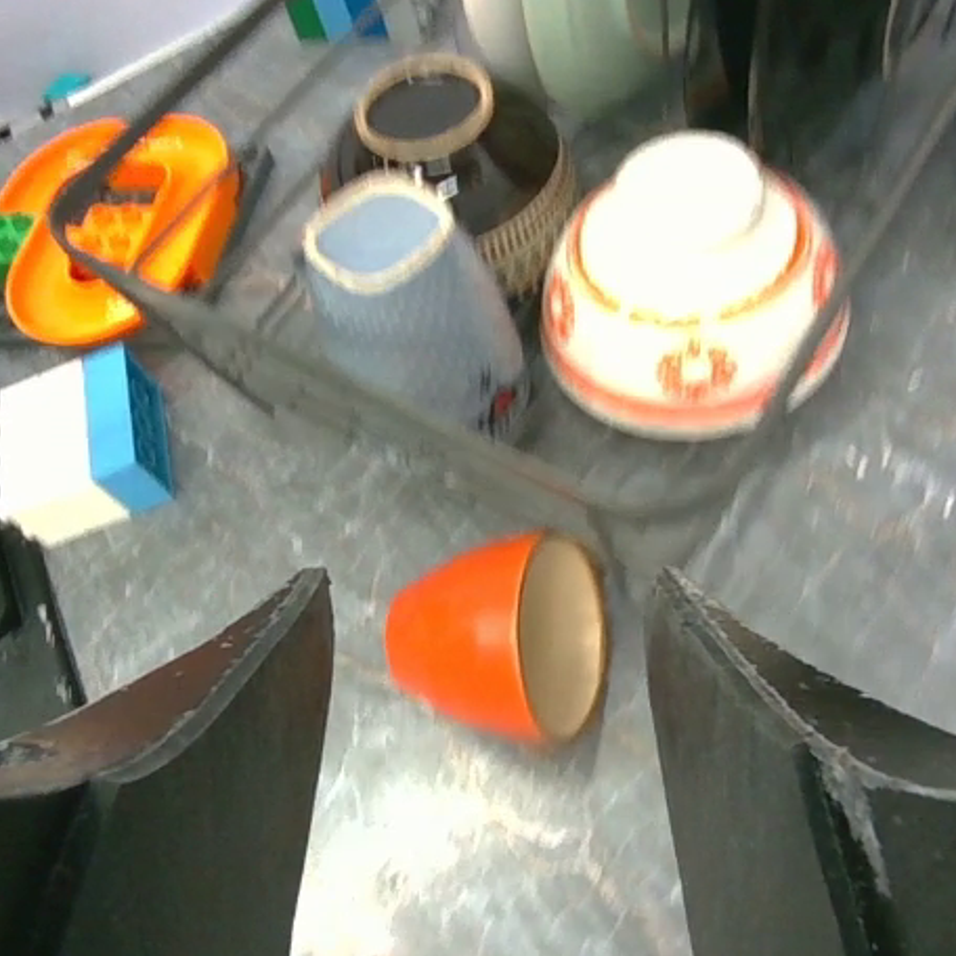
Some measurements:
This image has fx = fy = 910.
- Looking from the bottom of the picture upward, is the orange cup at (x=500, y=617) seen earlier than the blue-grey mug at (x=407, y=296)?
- Yes.
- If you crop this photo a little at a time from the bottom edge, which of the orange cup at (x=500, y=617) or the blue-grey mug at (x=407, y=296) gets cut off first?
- The orange cup.
